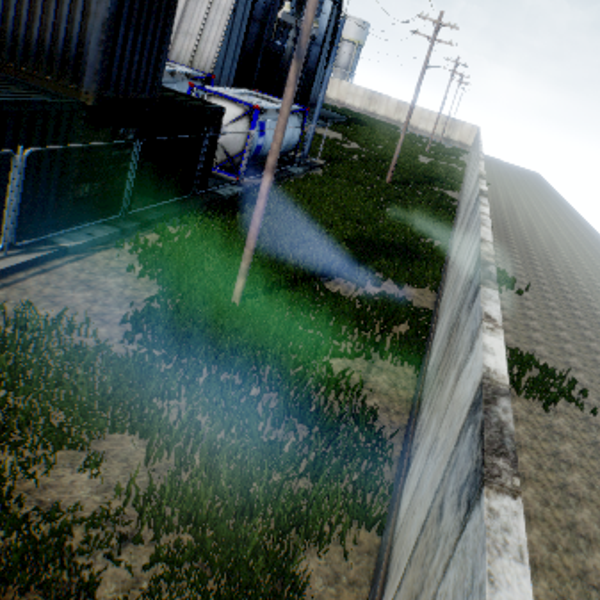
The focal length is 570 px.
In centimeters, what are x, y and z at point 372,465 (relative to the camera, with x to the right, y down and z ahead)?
(116, 246, 877)

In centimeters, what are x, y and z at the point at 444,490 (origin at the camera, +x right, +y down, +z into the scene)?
(110, 141, 428)

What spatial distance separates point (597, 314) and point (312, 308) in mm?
12588

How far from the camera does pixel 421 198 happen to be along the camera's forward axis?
29338 mm

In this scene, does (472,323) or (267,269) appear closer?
(472,323)

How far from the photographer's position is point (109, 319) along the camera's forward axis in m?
11.4

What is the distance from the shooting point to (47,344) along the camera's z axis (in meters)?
9.84

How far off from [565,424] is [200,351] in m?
7.78

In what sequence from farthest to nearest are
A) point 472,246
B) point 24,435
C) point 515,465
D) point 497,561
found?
1. point 472,246
2. point 24,435
3. point 515,465
4. point 497,561

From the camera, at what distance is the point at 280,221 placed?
19.2 m

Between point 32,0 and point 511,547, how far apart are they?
14239 mm

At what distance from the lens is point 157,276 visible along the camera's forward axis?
13.3 meters

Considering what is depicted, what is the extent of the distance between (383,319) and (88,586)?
9.18 metres

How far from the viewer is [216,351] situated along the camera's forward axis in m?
10.8

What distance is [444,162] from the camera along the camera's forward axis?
53367 millimetres

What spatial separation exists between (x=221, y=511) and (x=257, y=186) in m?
17.3

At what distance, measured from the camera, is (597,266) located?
2834cm

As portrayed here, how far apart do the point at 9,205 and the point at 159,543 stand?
25.6 ft

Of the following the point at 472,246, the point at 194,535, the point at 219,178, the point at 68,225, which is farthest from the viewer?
the point at 219,178

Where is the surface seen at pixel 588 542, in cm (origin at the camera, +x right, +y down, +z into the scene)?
(455, 379, 866)

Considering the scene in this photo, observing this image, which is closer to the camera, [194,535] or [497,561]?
[497,561]

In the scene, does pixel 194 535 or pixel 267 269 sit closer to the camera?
pixel 194 535

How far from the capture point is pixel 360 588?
7.13 m
